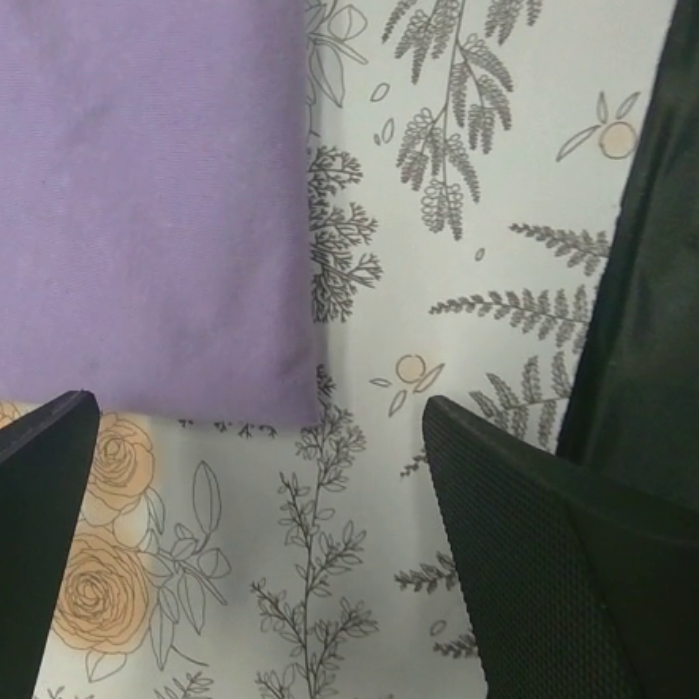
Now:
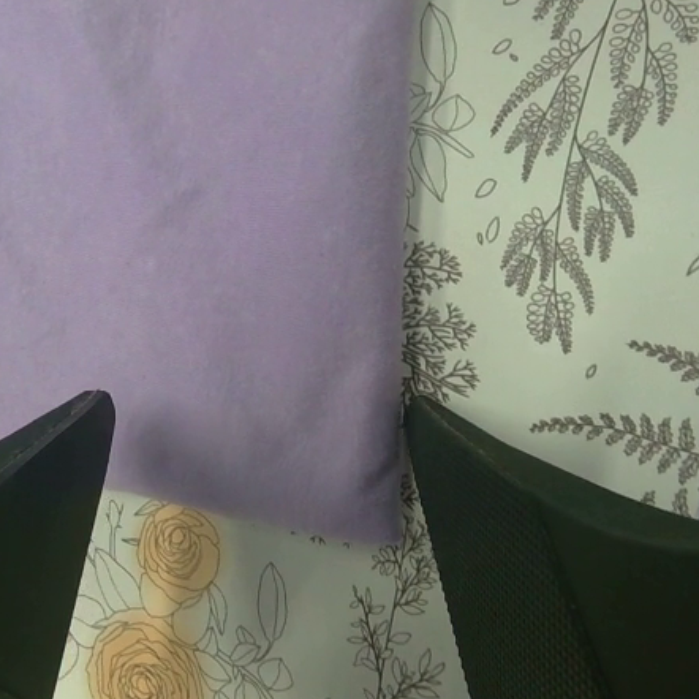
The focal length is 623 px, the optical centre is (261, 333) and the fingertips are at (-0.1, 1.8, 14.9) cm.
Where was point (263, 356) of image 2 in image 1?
[181, 258]
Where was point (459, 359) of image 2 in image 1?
[364, 254]
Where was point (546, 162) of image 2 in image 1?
[432, 64]
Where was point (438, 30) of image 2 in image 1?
out of view
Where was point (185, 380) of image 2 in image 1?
[108, 290]
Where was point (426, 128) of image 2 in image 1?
[323, 38]
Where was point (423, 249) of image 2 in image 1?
[325, 153]
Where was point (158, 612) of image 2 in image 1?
[99, 521]
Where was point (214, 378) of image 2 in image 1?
[135, 285]
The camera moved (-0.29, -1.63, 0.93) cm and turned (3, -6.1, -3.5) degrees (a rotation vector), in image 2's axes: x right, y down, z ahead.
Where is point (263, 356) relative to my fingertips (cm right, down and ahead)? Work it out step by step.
In image 1: (181, 258)
Lens distortion: small
Without the rotation = (181, 258) rotated by (-3, 6.1, 3.5) degrees = (252, 289)
Shift in y = 289 - 356 = -67 px
Pixels from centre = 289 - 333 = -44 px
Depth = (focal length * move down - pixels from centre * move ahead) / shift = (623 * (-1.63) - (-44) * 0.93) / (-67) = (-1015.49 - (-40.92)) / (-67) = -974.57 / (-67) = 14.5 cm
Right of the camera = (x - centre x) * depth / focal length = (263 - 261) * 14.5 / 623 = 0.0 cm
Down from the camera = (y - centre y) * depth / focal length = (356 - 333) * 14.5 / 623 = 0.5 cm
From the fingertips = (right, down, depth) - fingertips = (0.0, 0.5, 14.5) - (-0.1, 1.8, 14.9) = (0.1, -1.3, -0.4) cm
Would the fingertips close on that exact spot? maybe
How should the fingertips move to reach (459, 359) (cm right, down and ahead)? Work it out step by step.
In image 1: (364, 254)
Lens distortion: small
Without the rotation = (364, 254) rotated by (-3, 6.1, 3.5) degrees = (437, 294)
Shift in y = 294 - 359 = -65 px
Pixels from centre = 294 - 333 = -39 px
Depth = (focal length * move down - pixels from centre * move ahead) / shift = (623 * (-1.63) - (-39) * 0.93) / (-65) = (-1015.49 - (-36.27)) / (-65) = -979.22 / (-65) = 15.1 cm
Right of the camera = (x - centre x) * depth / focal length = (459 - 261) * 15.1 / 623 = 4.8 cm
Down from the camera = (y - centre y) * depth / focal length = (359 - 333) * 15.1 / 623 = 0.6 cm
From the fingertips = (right, down, depth) - fingertips = (4.8, 0.6, 15.1) - (-0.1, 1.8, 14.9) = (4.9, -1.2, 0.2) cm
Would the fingertips close on that exact spot? maybe
